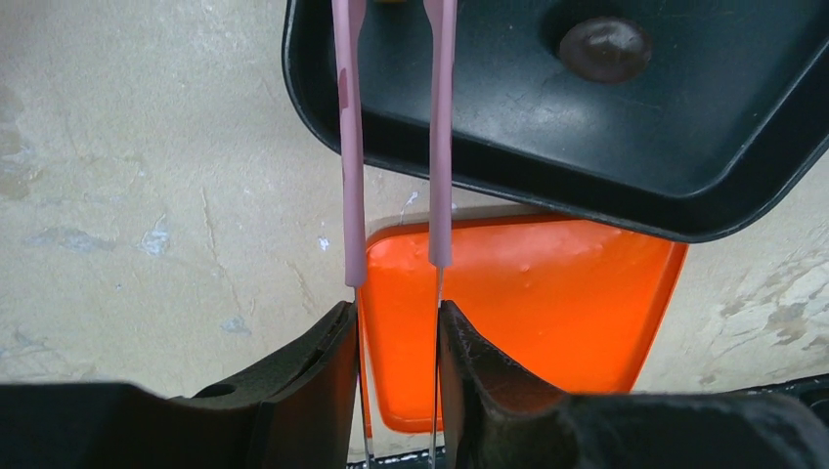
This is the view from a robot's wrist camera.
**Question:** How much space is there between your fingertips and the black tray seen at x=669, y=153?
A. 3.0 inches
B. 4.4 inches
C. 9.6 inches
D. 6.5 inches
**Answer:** D. 6.5 inches

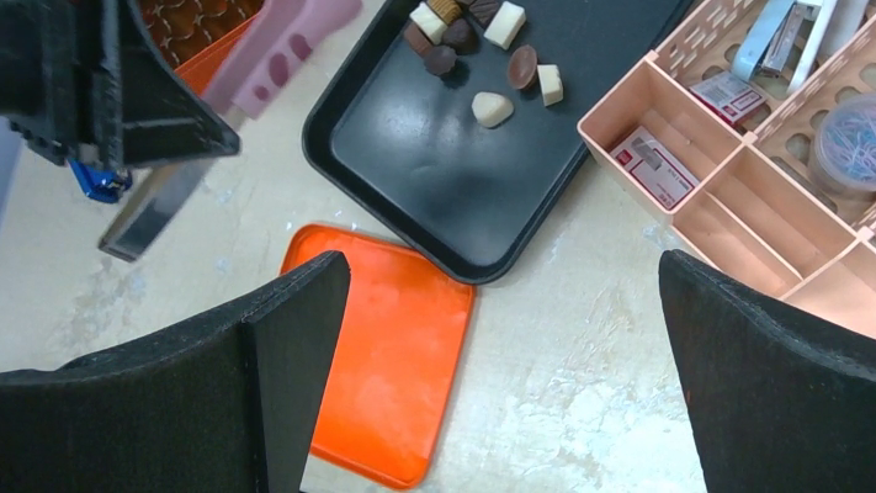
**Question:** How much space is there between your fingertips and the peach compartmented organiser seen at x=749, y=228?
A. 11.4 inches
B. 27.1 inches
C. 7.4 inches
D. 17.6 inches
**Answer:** A. 11.4 inches

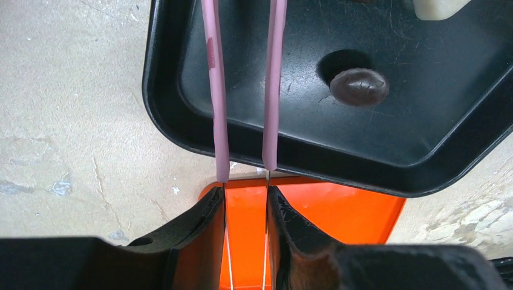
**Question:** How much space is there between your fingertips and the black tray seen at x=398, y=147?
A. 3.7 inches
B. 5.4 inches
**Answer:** B. 5.4 inches

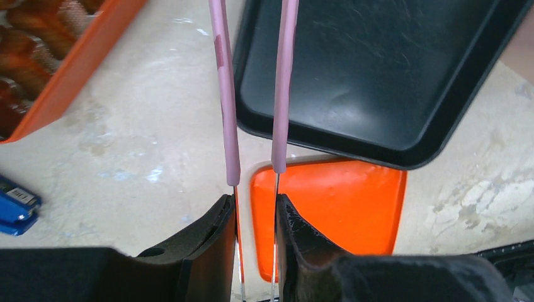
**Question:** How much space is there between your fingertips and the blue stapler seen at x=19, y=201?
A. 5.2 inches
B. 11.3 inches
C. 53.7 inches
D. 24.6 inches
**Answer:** B. 11.3 inches

